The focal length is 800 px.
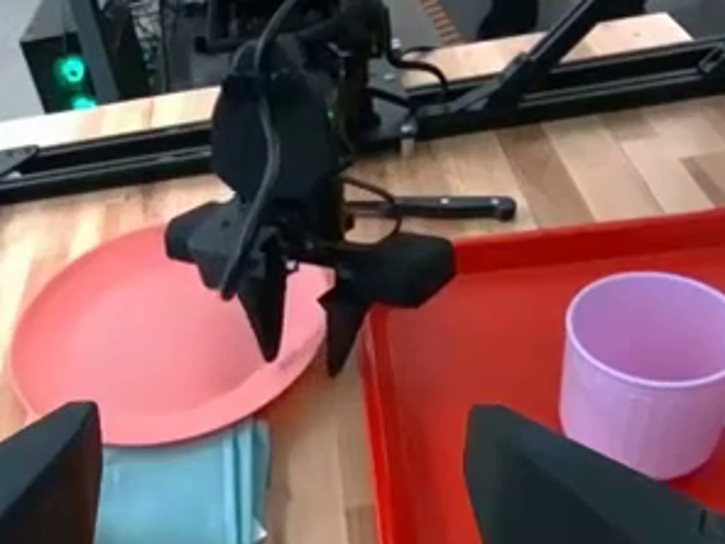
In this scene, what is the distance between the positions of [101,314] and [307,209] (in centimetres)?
25.2

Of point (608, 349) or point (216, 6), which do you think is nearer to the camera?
point (216, 6)

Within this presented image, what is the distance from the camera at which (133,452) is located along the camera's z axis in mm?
514

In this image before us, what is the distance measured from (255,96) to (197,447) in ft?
0.795

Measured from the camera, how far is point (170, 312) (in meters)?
0.632

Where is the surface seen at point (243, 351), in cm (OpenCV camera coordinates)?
(-9.1, 6.0, 59.0)

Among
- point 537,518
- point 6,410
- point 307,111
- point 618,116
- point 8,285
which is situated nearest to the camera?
point 537,518

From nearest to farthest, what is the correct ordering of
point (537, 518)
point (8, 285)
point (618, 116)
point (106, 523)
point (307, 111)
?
point (537, 518) < point (307, 111) < point (106, 523) < point (8, 285) < point (618, 116)

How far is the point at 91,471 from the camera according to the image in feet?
0.321

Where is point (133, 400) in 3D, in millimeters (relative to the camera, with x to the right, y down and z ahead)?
(-168, 94, 559)

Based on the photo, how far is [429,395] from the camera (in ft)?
1.791

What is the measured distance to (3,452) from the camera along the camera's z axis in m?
0.082

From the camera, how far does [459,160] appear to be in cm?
77.1

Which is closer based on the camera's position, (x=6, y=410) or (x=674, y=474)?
(x=674, y=474)

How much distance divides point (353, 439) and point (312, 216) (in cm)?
15.1

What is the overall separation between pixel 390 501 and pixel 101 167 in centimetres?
49.9

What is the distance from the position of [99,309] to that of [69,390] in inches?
3.59

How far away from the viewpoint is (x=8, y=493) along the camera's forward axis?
7.1 centimetres

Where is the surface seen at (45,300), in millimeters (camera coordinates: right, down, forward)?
(-267, 23, 634)

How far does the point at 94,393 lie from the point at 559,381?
32.8cm

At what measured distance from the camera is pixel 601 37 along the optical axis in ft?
3.001

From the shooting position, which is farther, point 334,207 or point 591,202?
point 591,202

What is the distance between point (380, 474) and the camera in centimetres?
47.6
